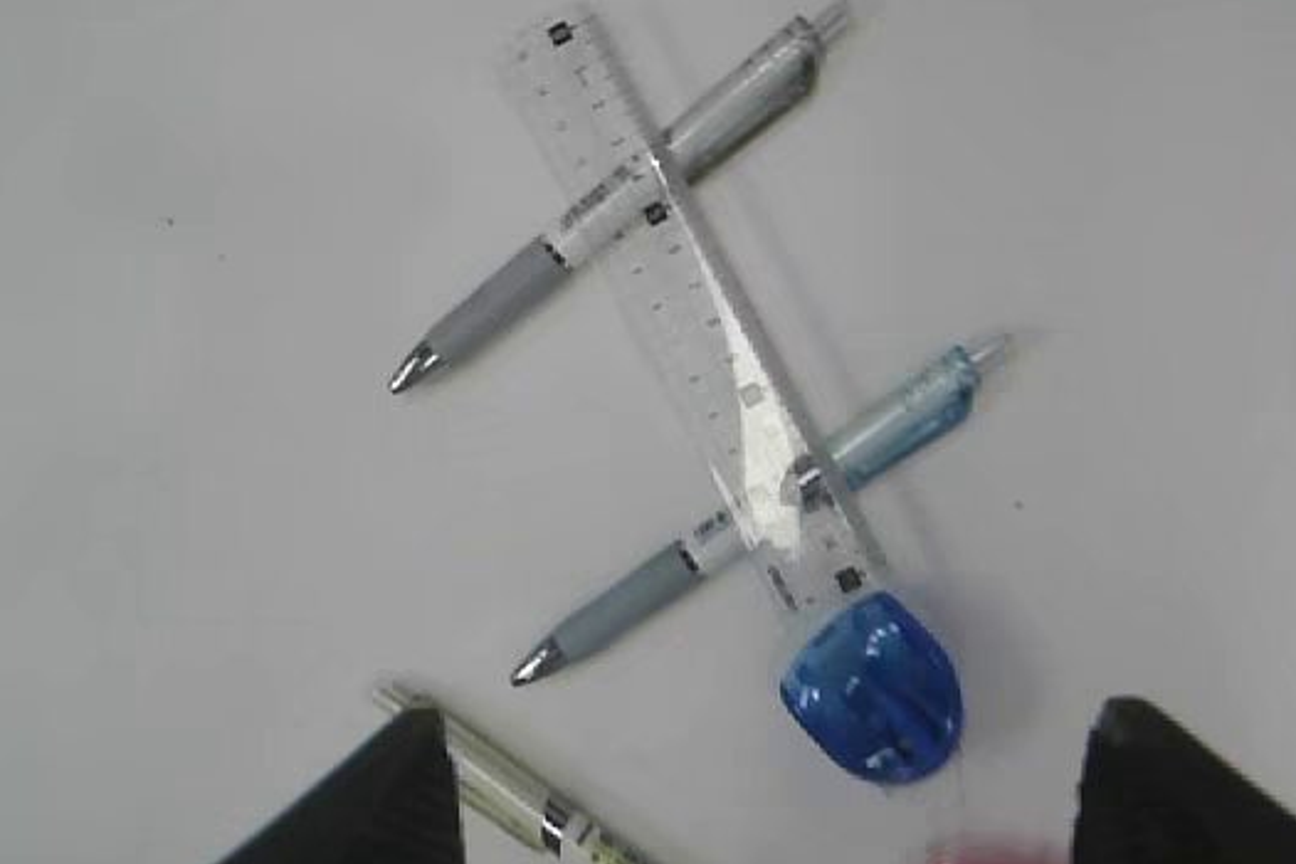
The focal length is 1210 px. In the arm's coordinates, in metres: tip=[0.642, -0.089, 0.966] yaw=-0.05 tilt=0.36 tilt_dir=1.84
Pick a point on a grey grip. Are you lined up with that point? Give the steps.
Grey grip: at (529, 272)
Where the gripper would land: (830, 530)
Gap right in the image ≈ -0.076 m
Gap up in the image ≈ 0.062 m
Image right, in the arm's axes = (cos(yaw), sin(yaw)) = (cos(-0.05), sin(-0.05)) = (0.999, -0.050)
Image up, in the arm's axes = (-sin(yaw), cos(yaw)) = (0.050, 0.999)
Move = gap right * image right + gap up * image up = -0.076 * (0.999, -0.050) + 0.062 * (0.050, 0.999) = (-0.073, 0.066) m
Goal = tip + move = (0.642, -0.089) + (-0.073, 0.066) = (0.569, -0.023) m
Distance to move = sqrt((-0.073)^2 + 0.066^2) = 0.098 m
Lined up (within 0.02 m)? 0.098 >= 0.02, so no
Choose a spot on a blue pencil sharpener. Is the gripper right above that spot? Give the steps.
Blue pencil sharpener: at (875, 685)
Where the gripper would land: (830, 530)
Gap right in the image ≈ 0.011 m
Gap up in the image ≈ -0.036 m
Image right, in the arm's axes = (cos(yaw), sin(yaw)) = (cos(-0.05), sin(-0.05)) = (0.999, -0.050)
Image up, in the arm's axes = (-sin(yaw), cos(yaw)) = (0.050, 0.999)
Move = gap right * image right + gap up * image up = 0.011 * (0.999, -0.050) + (-0.036) * (0.050, 0.999) = (0.009, -0.037) m
Goal = tip + move = (0.642, -0.089) + (0.009, -0.037) = (0.651, -0.126) m
Distance to move = sqrt(0.009^2 + (-0.037)^2) = 0.038 m
Lined up (within 0.02 m)? 0.038 >= 0.02, so no
